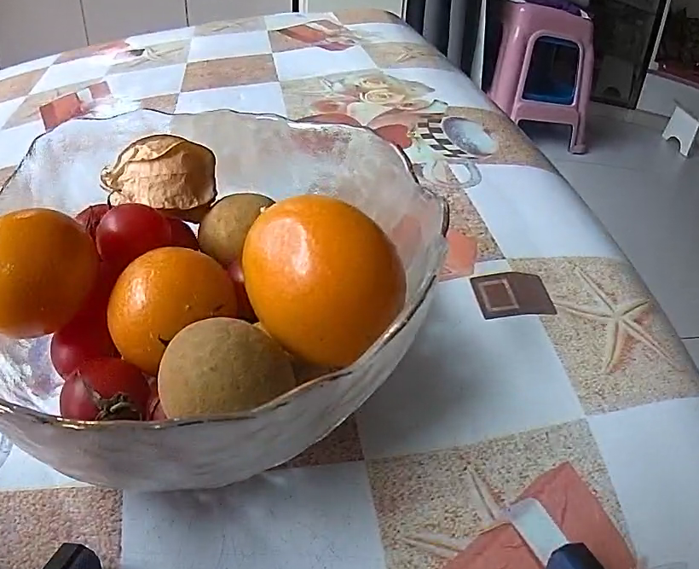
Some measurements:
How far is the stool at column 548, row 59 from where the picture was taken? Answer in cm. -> 141.8 centimetres
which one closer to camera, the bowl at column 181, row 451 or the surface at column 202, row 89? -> the bowl at column 181, row 451
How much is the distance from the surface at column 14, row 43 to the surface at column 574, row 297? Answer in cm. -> 161.6 centimetres
